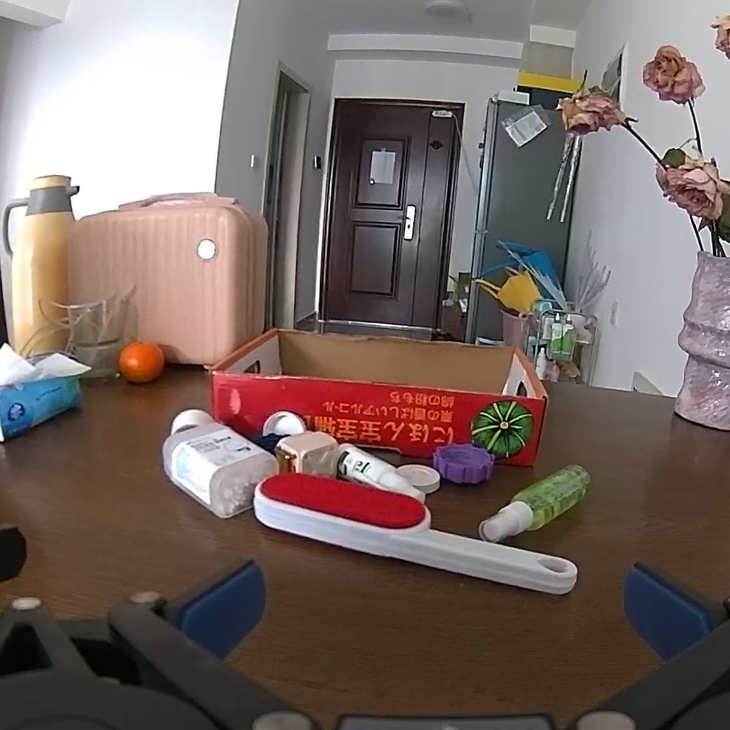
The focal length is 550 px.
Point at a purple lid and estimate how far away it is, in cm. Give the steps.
Location: (458, 463)
Opposite edges: (432, 464), (493, 464)
Size in the image = 493 − 432 = 61 px
Physical size ≈ 5.4 cm
Distance from the camera = focal length × physical size / size in the image = 550 × 5.4 / 61 = 48.7 cm
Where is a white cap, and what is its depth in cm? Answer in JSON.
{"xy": [516, 516], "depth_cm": 40.4}
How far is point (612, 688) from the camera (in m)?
0.27
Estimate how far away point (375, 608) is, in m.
0.33
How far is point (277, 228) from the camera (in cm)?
398.2
